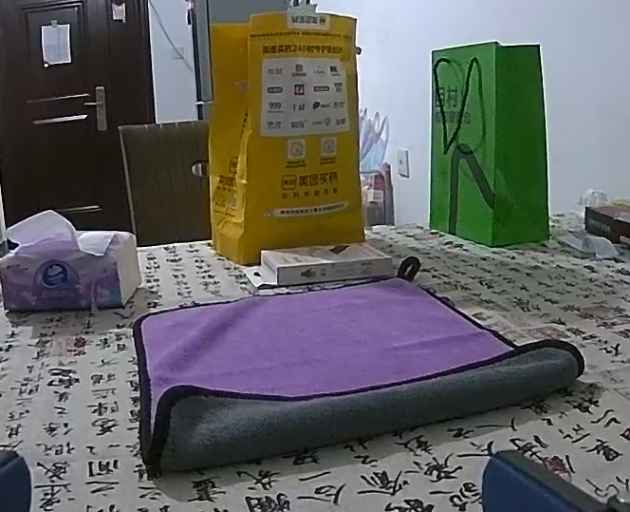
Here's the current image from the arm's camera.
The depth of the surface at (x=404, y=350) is 555 millimeters.
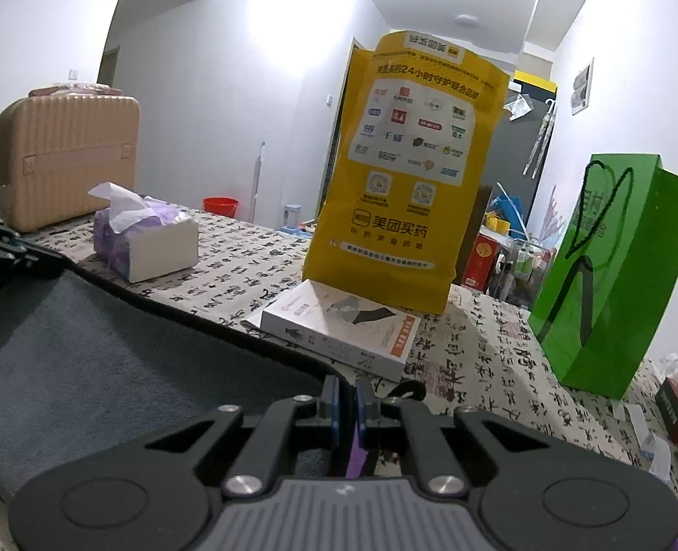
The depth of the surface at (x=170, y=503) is 44 millimeters.
